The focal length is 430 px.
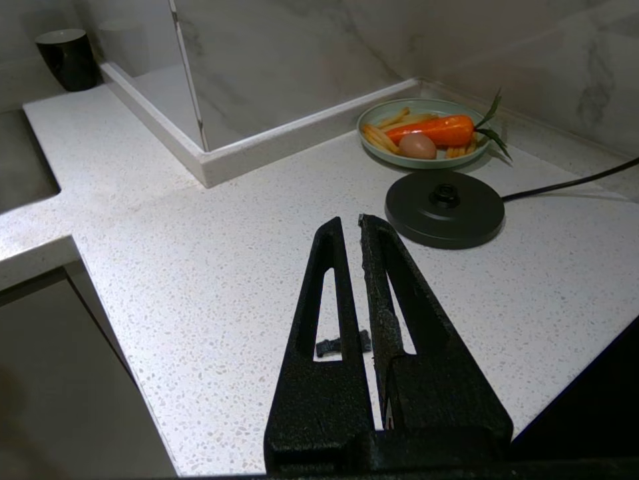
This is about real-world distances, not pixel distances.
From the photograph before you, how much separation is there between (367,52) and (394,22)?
61 millimetres

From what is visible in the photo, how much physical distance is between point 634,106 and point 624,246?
170mm

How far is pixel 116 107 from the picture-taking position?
2.564ft

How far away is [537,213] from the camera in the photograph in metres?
0.501

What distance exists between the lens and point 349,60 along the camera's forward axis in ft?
2.063

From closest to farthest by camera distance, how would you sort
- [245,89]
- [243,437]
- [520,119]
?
[243,437], [245,89], [520,119]

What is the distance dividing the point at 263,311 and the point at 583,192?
16.53 inches

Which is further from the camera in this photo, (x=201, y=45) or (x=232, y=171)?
(x=232, y=171)

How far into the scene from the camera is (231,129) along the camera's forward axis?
1.873 feet

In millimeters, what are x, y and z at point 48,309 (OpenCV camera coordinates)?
(-352, 90, 559)

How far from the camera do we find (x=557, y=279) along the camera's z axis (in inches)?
16.63

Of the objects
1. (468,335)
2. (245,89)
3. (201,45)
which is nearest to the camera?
(468,335)

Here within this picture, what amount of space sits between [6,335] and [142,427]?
33.9cm

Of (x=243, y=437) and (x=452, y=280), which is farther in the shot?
(x=452, y=280)

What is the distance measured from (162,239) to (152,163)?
0.185 meters

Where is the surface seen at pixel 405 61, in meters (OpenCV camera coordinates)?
(0.138, -0.289, 0.698)

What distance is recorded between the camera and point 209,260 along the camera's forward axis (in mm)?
474

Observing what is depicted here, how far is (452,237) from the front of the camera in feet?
1.520

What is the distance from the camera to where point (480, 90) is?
646 mm

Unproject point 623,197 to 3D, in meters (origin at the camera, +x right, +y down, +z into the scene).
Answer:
(0.374, -0.053, 0.523)

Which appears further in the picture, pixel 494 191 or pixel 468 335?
pixel 494 191

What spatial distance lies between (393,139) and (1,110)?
2.411ft

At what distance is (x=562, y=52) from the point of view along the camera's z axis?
0.529 metres
